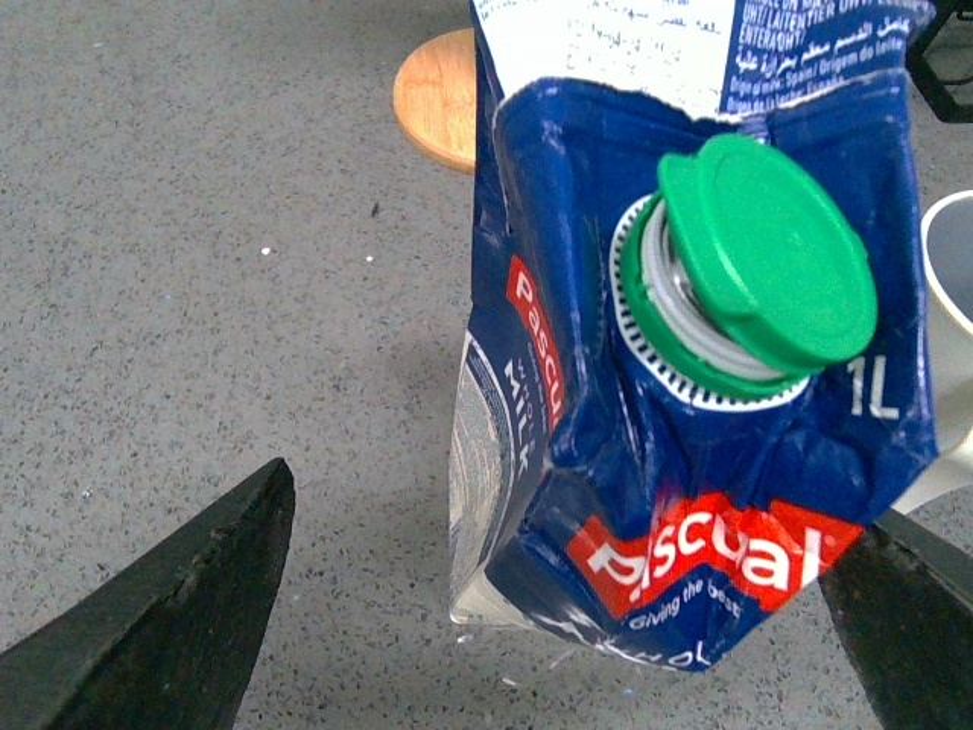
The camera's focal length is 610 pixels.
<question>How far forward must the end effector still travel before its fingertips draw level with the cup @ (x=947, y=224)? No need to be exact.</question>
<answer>About 0.15 metres along the axis.</answer>
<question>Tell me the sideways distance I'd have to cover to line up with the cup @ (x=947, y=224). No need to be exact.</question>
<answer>Should be 0.16 metres to the right.</answer>
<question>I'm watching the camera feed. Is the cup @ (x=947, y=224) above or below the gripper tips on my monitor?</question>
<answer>The cup @ (x=947, y=224) appears above the gripper tips in the image.</answer>
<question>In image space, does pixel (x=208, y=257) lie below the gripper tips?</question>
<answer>No.</answer>
